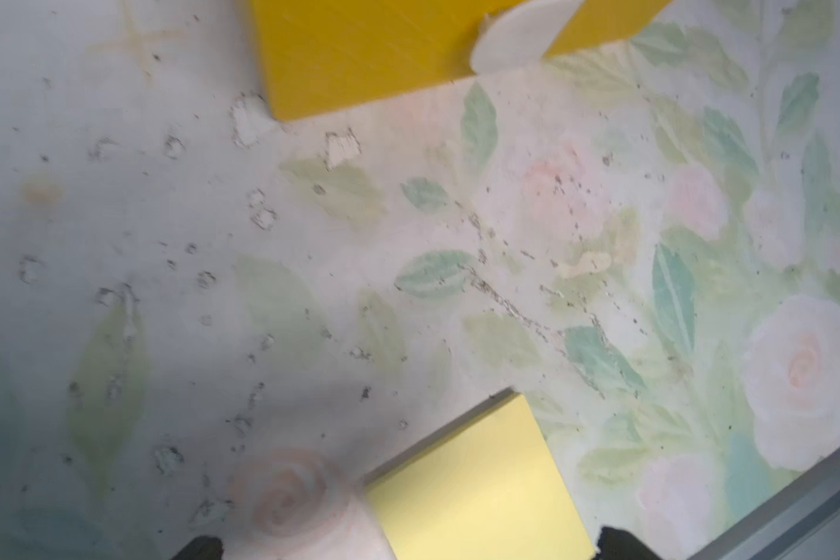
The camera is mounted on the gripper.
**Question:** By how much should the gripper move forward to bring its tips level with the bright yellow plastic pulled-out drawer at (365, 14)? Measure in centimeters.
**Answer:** 8.0 cm along the approach axis.

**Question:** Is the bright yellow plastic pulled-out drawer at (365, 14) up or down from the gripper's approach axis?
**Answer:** For pointing at the bright yellow plastic pulled-out drawer at (365, 14), the required vertical shift in gripper coordinates is up.

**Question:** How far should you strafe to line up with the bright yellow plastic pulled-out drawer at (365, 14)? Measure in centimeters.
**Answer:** 1.3 cm to the left to line up with the bright yellow plastic pulled-out drawer at (365, 14).

